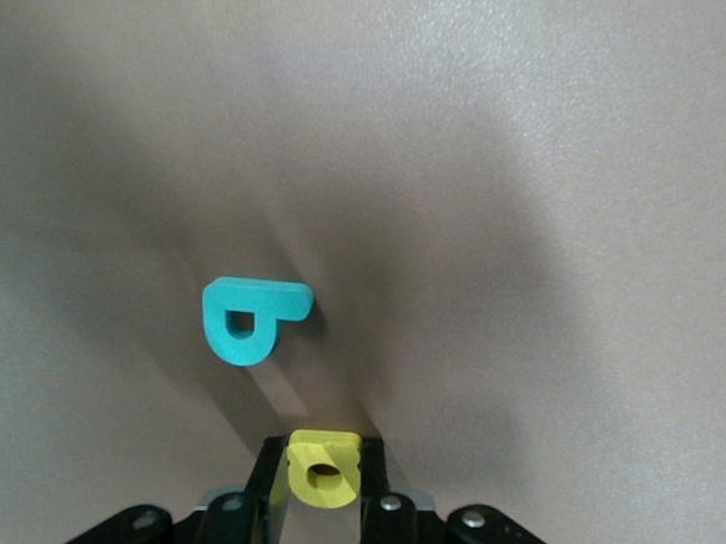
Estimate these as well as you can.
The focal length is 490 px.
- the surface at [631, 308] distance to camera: 5 inches.
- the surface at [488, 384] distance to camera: 6 inches.
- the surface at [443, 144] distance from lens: 5 inches.
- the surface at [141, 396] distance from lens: 6 inches.
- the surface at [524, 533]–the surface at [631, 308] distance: 3 inches.
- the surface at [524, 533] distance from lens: 4 inches.
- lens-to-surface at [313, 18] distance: 5 inches.
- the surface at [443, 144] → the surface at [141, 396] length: 5 inches.
